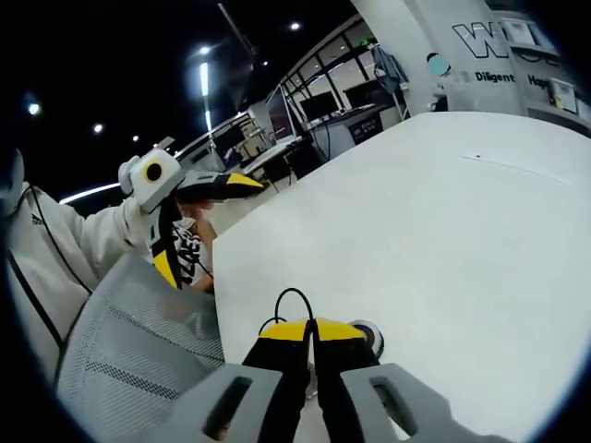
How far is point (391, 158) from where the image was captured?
466 mm

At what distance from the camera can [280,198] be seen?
0.588 meters

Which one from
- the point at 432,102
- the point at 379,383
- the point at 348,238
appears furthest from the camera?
the point at 432,102

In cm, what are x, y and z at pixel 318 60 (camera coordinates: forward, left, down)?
(315.5, -31.6, -369.9)

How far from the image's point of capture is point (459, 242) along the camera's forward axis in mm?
181

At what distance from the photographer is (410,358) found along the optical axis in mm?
120

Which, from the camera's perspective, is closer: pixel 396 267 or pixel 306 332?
pixel 306 332

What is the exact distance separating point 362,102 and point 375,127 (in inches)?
48.06

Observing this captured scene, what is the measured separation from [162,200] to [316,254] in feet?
0.791

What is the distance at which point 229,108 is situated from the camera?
14.240 ft

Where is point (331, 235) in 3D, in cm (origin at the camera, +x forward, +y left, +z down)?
(31.9, -4.5, 1.4)

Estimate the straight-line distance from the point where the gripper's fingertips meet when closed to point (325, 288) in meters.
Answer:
0.112

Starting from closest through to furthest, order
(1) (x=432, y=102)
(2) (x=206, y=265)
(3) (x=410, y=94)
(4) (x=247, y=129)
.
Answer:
(2) (x=206, y=265)
(1) (x=432, y=102)
(3) (x=410, y=94)
(4) (x=247, y=129)

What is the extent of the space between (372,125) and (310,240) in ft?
7.209

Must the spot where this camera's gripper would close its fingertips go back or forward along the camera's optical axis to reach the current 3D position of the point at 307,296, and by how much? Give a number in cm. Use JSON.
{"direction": "forward", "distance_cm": 11.1}

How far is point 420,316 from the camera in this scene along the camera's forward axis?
0.146m

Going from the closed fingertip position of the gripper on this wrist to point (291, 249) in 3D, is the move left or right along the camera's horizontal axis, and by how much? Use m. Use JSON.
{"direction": "left", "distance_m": 0.026}

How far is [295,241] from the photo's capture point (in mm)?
355

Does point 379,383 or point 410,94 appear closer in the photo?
point 379,383

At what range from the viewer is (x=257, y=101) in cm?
455.3

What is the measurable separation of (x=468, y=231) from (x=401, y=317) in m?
0.142

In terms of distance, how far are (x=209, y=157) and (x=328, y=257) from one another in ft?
18.371

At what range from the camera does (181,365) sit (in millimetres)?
166

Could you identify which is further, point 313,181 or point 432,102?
point 432,102

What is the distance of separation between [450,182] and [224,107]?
18.173 ft

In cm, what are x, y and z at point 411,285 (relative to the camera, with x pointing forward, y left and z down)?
(17.8, -11.3, 6.1)

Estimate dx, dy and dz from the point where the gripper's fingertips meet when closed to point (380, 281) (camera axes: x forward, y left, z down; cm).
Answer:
(7.8, -8.3, -0.1)
